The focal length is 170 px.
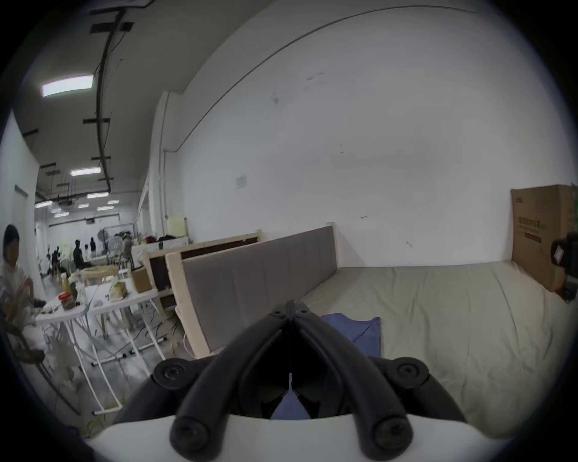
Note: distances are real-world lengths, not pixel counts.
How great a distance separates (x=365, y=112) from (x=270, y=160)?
1.066 m

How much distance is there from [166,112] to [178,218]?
125.21 inches

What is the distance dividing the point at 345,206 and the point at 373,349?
43.06 inches

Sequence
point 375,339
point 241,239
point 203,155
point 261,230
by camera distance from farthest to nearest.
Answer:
point 203,155 > point 261,230 > point 241,239 > point 375,339

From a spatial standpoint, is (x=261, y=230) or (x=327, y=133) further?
(x=261, y=230)

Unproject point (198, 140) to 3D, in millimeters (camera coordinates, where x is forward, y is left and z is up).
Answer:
(2766, 1785, 1808)

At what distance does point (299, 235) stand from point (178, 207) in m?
4.131

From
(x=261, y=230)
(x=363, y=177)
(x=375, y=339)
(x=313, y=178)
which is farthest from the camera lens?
(x=261, y=230)

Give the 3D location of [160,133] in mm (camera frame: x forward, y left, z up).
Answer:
(3203, 3404, 2597)

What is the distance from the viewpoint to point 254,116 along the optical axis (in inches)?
70.86

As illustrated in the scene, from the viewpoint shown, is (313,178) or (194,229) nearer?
(313,178)

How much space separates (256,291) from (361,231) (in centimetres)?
95.1

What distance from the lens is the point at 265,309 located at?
70.6 cm

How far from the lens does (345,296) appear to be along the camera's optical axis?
846 millimetres

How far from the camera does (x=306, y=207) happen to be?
1547 mm

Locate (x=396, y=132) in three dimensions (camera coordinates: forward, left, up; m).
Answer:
(0.966, -0.795, 0.736)

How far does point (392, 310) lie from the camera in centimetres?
60.4

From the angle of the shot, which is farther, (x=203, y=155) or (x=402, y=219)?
(x=203, y=155)

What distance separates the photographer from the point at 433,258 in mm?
934

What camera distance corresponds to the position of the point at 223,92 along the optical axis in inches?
84.62

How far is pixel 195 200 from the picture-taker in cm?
301.6

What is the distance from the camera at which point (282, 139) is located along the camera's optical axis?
160.2 centimetres

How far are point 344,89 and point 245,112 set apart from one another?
1.378 meters
